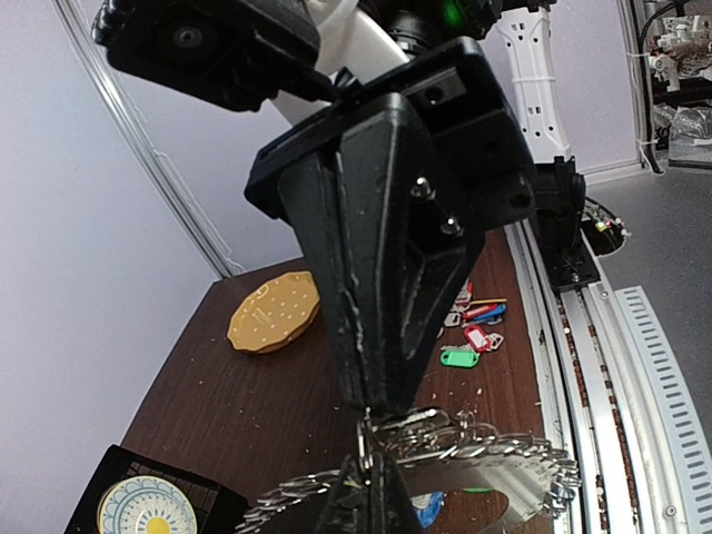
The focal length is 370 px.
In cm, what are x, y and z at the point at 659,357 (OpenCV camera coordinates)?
(31.5, 8.6, 31.3)

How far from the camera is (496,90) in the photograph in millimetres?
102

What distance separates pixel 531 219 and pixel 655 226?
20.9cm

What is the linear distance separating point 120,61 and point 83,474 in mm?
719

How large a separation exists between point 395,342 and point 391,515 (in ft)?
0.14

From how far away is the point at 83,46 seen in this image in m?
0.57

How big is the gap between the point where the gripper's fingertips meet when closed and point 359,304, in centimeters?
4.6

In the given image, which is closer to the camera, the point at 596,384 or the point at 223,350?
the point at 596,384

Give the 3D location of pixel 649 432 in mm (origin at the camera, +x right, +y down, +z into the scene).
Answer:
(268, 146, 265)

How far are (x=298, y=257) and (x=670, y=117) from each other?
97.9 centimetres

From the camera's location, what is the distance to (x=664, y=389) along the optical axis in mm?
285

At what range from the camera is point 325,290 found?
101mm

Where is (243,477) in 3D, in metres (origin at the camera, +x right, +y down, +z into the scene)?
(-0.159, 0.257, 0.416)

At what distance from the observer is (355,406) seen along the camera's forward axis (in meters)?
0.09

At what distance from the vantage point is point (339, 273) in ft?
0.32

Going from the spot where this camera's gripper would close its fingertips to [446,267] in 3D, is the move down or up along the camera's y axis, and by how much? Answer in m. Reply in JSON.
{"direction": "up", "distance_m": 0.056}

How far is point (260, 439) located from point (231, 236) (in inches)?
22.68

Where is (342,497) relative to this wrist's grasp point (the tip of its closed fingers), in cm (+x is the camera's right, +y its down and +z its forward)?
(-0.6, -0.6, -2.3)

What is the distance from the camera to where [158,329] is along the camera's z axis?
725mm

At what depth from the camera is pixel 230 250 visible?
0.93 m

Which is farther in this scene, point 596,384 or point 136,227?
point 136,227

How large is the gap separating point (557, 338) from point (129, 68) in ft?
1.49

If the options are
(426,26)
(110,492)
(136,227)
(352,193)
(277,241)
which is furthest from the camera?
(277,241)

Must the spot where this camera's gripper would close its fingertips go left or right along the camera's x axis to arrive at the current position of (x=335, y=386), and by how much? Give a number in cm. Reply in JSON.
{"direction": "left", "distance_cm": 4.3}

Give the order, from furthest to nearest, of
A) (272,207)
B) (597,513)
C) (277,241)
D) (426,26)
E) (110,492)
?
(277,241)
(110,492)
(597,513)
(426,26)
(272,207)

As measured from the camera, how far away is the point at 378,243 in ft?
0.31

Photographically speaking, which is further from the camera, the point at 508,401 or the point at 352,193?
the point at 508,401
